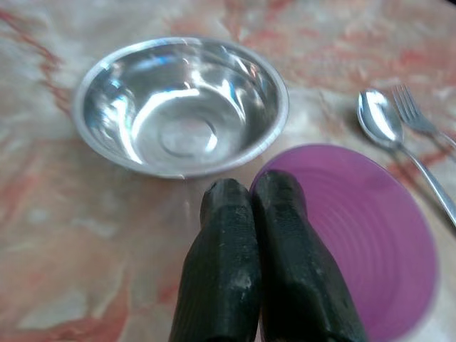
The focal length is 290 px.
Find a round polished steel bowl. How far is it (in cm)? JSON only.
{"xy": [182, 103], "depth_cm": 24.8}
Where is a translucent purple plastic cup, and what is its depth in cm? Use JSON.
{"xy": [356, 235], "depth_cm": 13.6}
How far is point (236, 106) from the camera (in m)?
0.242
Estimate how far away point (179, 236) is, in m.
0.191
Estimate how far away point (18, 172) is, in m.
0.214
